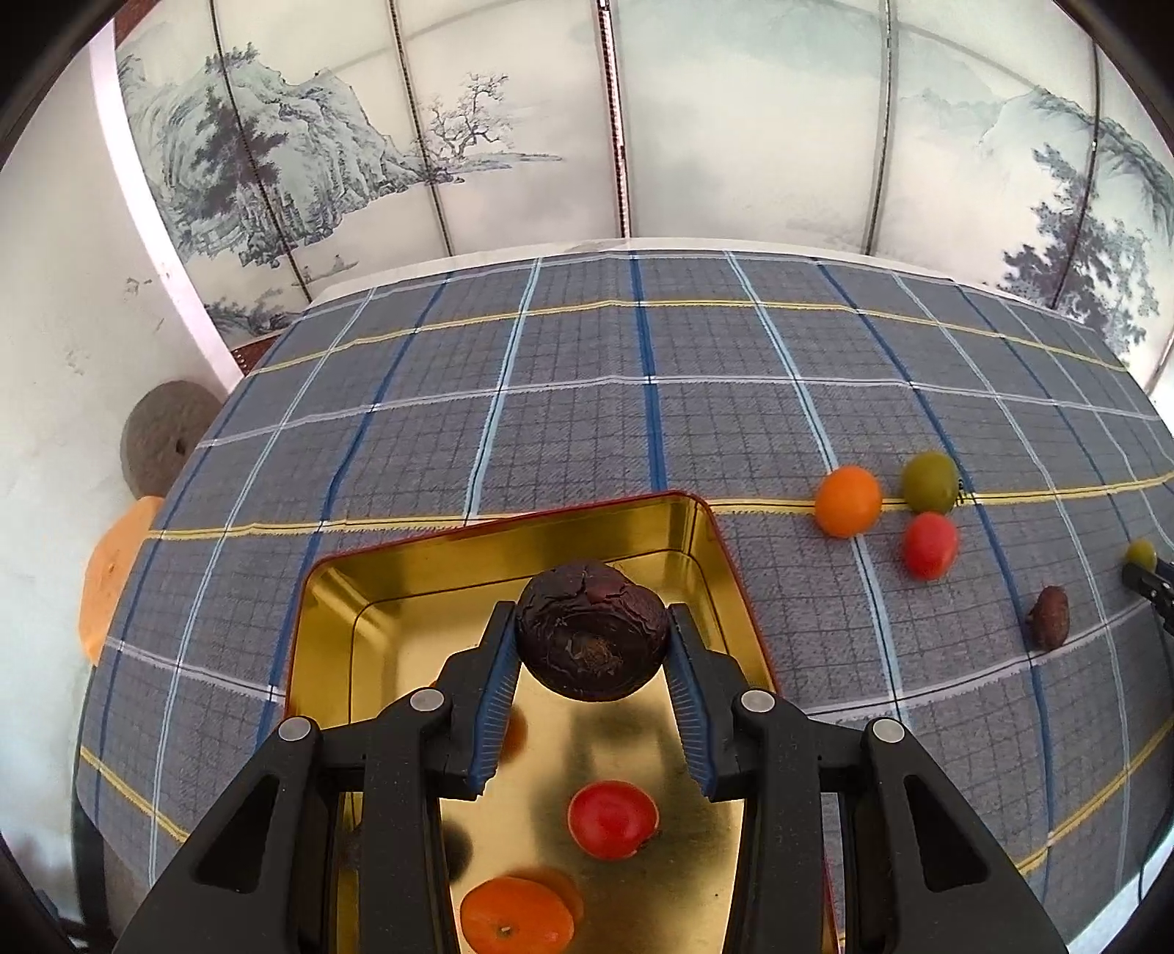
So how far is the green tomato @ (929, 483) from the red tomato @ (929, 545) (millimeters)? 40 millimeters
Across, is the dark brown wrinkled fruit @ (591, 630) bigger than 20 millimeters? yes
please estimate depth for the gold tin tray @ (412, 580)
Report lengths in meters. 0.199 meters
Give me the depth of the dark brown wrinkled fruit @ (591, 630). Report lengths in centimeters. 10.1 centimeters
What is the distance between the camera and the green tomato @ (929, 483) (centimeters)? 19.4 centimeters
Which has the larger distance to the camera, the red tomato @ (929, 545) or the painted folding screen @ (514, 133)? the painted folding screen
